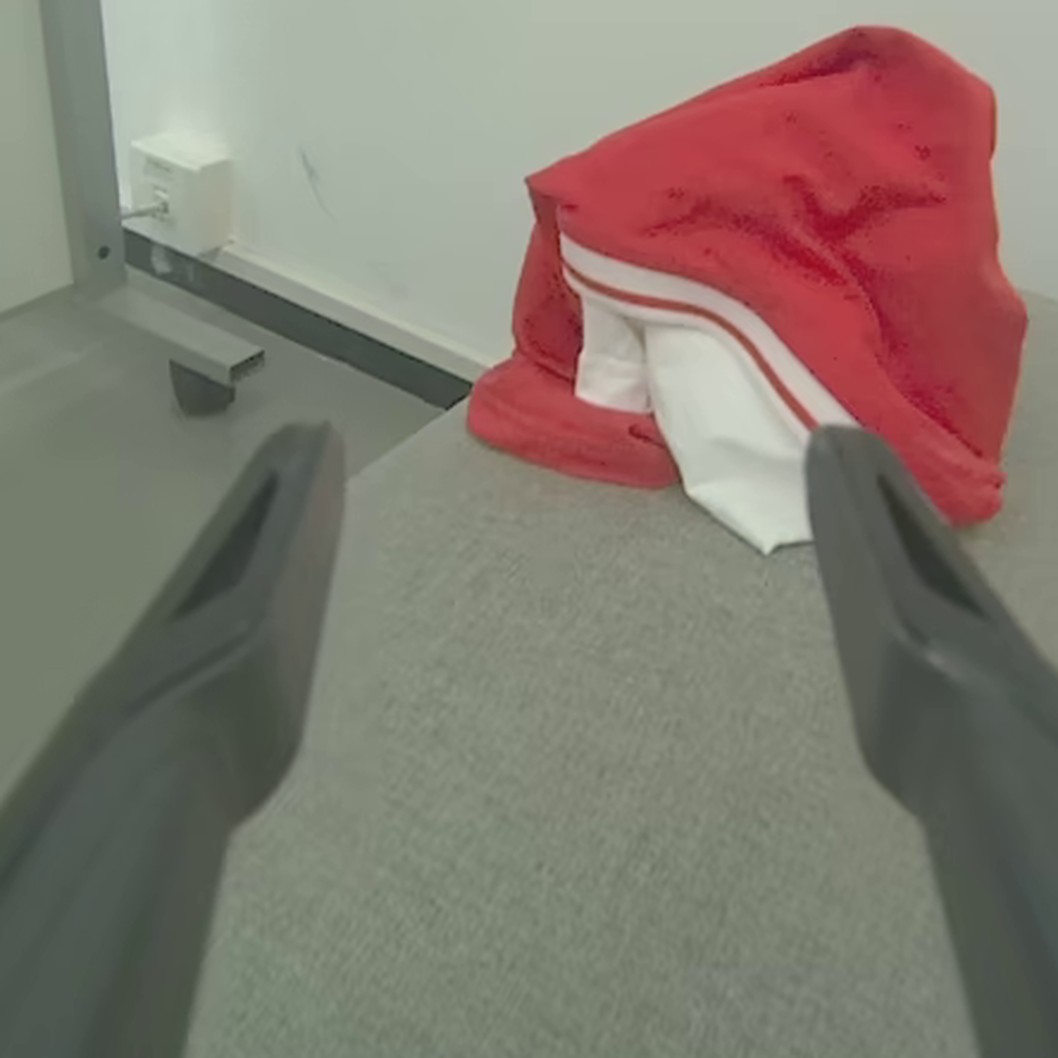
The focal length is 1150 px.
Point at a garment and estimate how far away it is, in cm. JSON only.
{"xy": [770, 296], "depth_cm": 34.5}
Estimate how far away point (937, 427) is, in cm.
34.3
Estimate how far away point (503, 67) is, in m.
0.86
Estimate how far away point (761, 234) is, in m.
0.34
